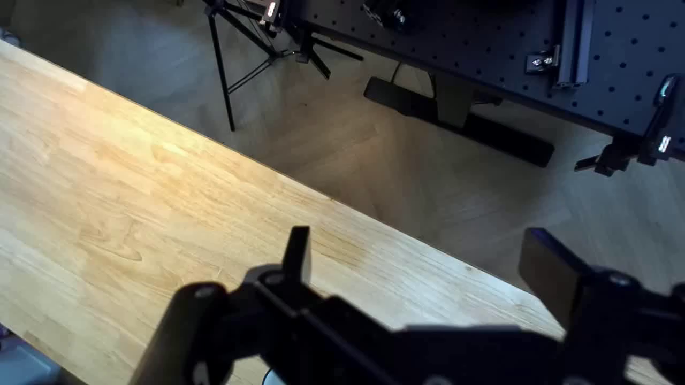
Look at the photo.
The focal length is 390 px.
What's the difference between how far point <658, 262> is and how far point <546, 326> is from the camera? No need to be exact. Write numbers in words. five hundred sixty-two millimetres
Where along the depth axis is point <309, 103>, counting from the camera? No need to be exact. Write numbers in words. one thousand three hundred ninety-eight millimetres
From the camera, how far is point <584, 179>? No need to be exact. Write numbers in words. one thousand one hundred sixty-nine millimetres
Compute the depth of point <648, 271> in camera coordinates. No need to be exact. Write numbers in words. one thousand one hundred seventeen millimetres
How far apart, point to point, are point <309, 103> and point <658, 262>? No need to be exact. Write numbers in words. one thousand one hundred seventy-two millimetres
